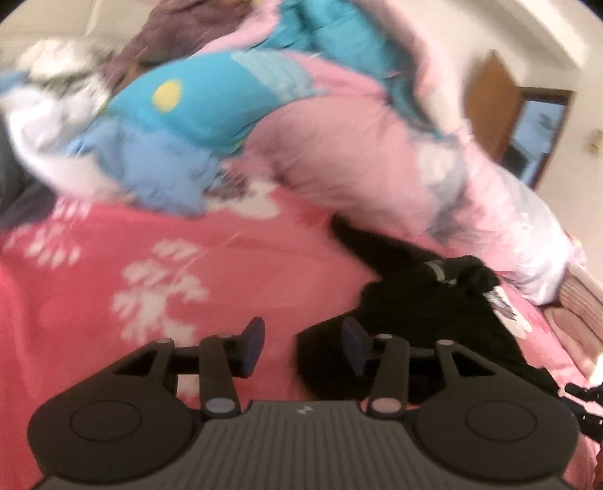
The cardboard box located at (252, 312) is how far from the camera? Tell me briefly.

There isn't a cardboard box in this view.

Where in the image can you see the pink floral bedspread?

(150, 264)

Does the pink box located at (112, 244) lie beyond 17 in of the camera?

I don't see the pink box anywhere in the frame.

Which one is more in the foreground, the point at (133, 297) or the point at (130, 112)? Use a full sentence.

Out of the point at (133, 297) and the point at (130, 112), closest to the camera is the point at (133, 297).

